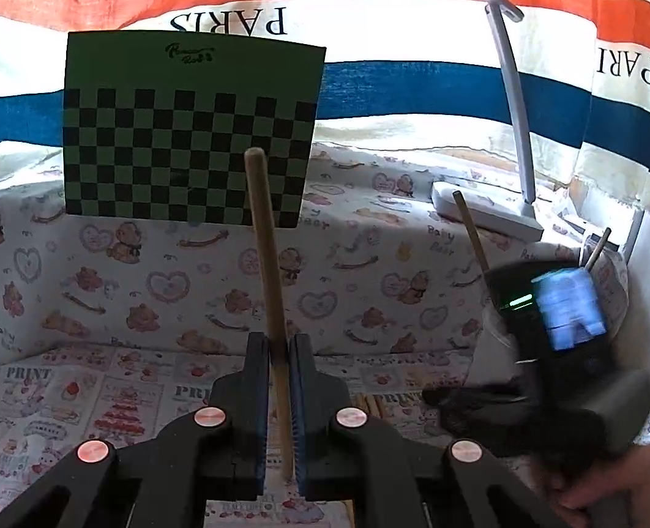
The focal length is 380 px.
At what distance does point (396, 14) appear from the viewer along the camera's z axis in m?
0.343

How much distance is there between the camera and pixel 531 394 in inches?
6.40

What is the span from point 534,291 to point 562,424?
70 mm

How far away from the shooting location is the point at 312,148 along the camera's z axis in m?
0.395

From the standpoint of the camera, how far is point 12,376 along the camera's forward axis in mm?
251

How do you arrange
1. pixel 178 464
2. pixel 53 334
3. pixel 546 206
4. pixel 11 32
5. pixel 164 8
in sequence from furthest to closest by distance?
pixel 546 206 → pixel 53 334 → pixel 164 8 → pixel 11 32 → pixel 178 464

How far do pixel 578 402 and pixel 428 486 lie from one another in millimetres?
123

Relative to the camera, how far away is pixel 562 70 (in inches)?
11.80

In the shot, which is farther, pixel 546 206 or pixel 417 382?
pixel 546 206

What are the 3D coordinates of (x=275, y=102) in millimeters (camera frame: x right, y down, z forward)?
(-31, -107, 231)

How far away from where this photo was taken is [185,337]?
32.7 cm

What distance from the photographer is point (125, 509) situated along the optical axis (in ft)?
0.196

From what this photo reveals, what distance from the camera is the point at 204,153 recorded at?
0.772 feet

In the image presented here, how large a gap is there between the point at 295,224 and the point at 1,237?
0.852ft

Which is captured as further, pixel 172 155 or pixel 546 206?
pixel 546 206

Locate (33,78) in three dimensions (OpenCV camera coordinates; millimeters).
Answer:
(-240, -156, 216)

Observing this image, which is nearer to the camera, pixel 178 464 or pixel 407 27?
pixel 178 464

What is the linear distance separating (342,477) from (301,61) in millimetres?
234

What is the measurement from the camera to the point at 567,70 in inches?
11.70

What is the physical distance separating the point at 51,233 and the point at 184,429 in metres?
0.266

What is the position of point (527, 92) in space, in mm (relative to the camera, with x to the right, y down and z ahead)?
(232, -183, 343)

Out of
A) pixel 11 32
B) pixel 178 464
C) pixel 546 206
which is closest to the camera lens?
pixel 178 464

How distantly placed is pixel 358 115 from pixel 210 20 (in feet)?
0.633
